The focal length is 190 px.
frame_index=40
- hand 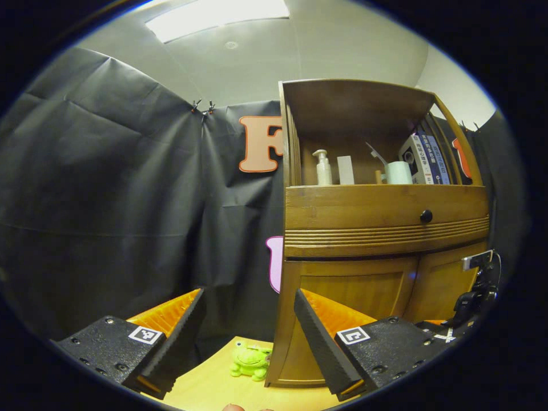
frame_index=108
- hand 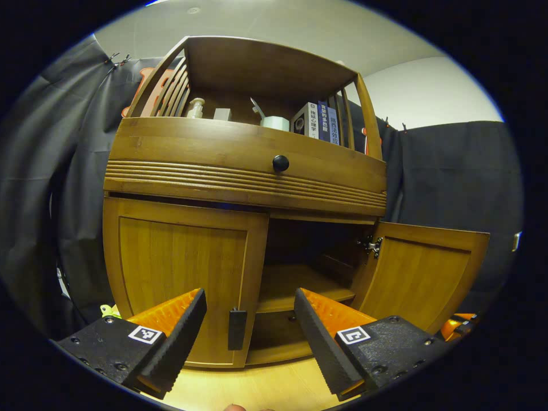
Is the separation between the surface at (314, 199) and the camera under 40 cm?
Yep
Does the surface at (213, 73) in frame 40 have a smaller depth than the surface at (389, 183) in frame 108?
Nope
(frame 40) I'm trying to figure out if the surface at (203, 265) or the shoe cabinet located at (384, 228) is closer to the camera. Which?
The shoe cabinet located at (384, 228)
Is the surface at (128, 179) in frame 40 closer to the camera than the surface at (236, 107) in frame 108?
Yep
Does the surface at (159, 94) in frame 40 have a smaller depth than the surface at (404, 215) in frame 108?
Yep
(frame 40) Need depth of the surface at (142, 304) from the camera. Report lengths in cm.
33.9 cm
